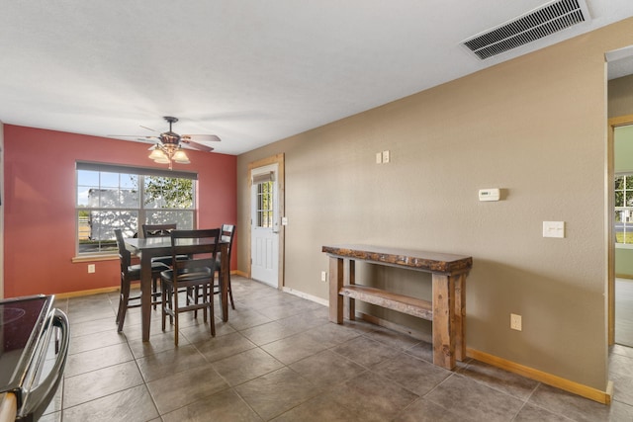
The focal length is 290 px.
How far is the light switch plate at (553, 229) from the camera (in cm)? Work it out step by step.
Edges: (542, 229), (565, 229)
Actual size ≈ 16.7 cm
Size in pixels = 565 − 542 = 23 px
Distance from the camera = focal length × actual size / size in pixels = 290 × 16.7 / 23 = 210.6 cm
